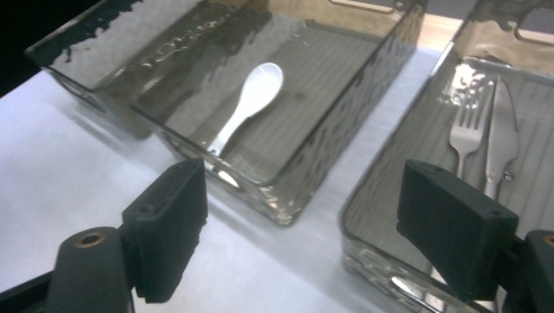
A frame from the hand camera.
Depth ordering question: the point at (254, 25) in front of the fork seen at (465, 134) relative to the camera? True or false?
False
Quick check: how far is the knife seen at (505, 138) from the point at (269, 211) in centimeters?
20.6
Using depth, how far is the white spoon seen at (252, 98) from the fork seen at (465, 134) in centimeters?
20.0
